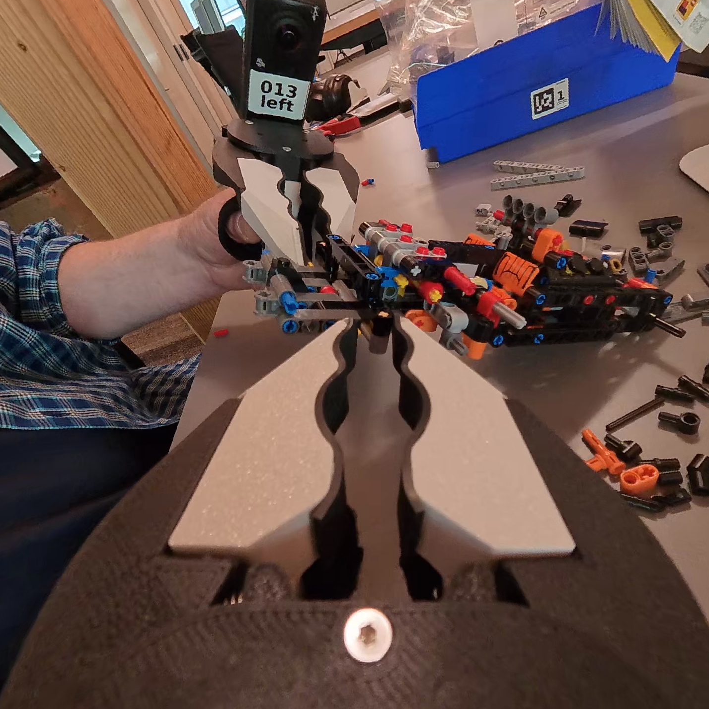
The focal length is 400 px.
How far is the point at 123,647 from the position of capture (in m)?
0.053

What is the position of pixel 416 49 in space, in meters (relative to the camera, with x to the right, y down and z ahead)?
(0.076, -0.357, 0.469)

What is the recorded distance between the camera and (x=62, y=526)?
24.4cm

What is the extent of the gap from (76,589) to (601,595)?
7.5 cm

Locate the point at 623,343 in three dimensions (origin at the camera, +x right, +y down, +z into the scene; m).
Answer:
(0.159, -0.007, 0.227)

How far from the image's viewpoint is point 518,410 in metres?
0.089

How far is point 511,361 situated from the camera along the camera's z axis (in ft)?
0.817

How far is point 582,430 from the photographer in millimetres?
200

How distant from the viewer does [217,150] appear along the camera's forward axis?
255mm

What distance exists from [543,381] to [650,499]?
0.267ft

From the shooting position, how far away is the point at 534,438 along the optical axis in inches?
3.23

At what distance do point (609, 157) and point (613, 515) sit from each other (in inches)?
16.98

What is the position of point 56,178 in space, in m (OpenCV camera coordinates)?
(-1.702, -1.013, 2.413)

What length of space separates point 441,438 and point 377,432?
0.170 m

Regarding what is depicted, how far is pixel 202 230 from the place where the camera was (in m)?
0.308

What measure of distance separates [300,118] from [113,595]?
12.49 inches

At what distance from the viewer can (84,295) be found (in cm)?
39.6

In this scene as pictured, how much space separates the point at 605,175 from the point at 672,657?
1.361ft
